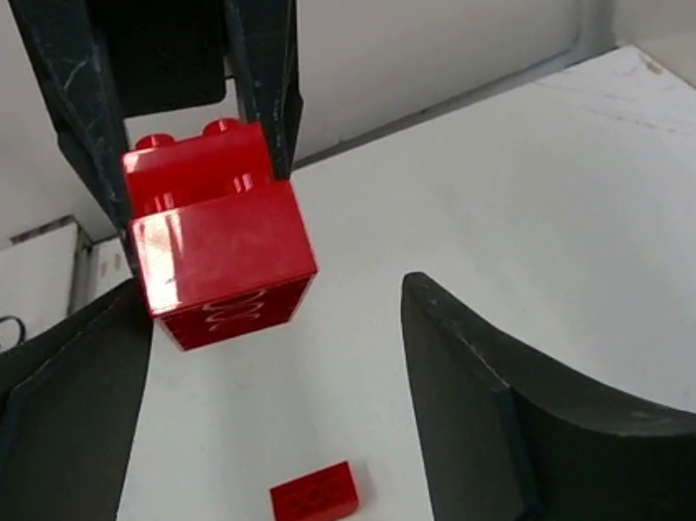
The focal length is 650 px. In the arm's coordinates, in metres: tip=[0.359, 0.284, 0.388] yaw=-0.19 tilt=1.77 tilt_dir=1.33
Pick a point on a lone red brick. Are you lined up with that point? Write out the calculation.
Lone red brick: at (315, 497)
Where the gripper would land if lowered straight down: (277, 288)
Offset right in the image ≈ -0.077 m (measured parallel to the ground, though from here the point appears right of the landing spot)
Offset up in the image ≈ 0.131 m (measured parallel to the ground, though from here the point appears below the landing spot)
Image right, in the arm's axes = (cos(yaw), sin(yaw)) = (cos(-0.19), sin(-0.19)) = (0.982, -0.189)
Image up, in the arm's axes = (-sin(yaw), cos(yaw)) = (0.189, 0.982)
Move = offset right × image right + offset up × image up = -0.077 × (0.982, -0.189) + 0.131 × (0.189, 0.982) = (-0.051, 0.143) m
Goal = tip + move = (0.359, 0.284) + (-0.051, 0.143) = (0.308, 0.427) m
Distance to move = √((-0.051)² + 0.143²) = 0.152 m
Lined up (within 0.02 m)? 0.152 ≥ 0.02, so no
